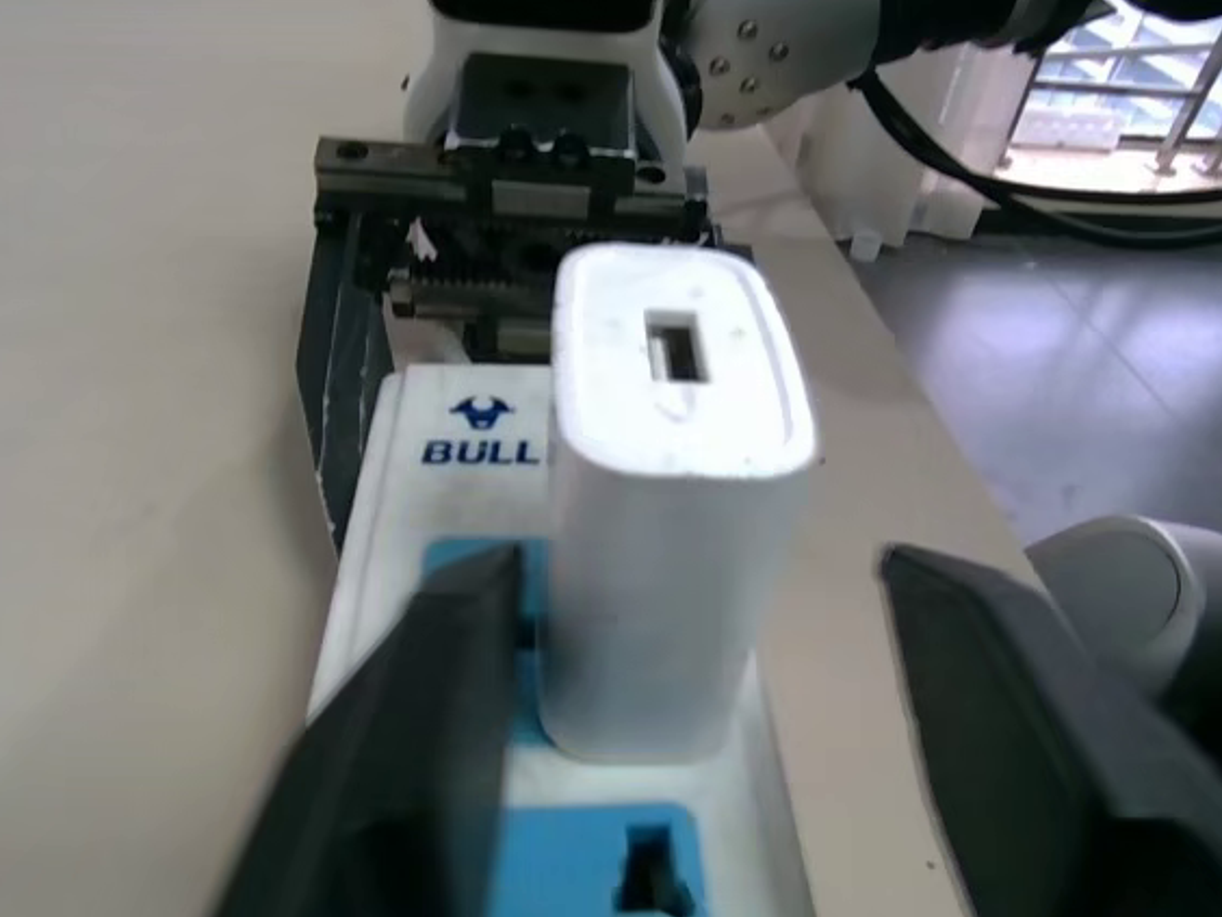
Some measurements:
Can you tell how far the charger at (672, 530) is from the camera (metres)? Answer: About 0.082 metres.
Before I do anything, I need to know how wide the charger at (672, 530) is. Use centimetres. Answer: About 2.4 centimetres.
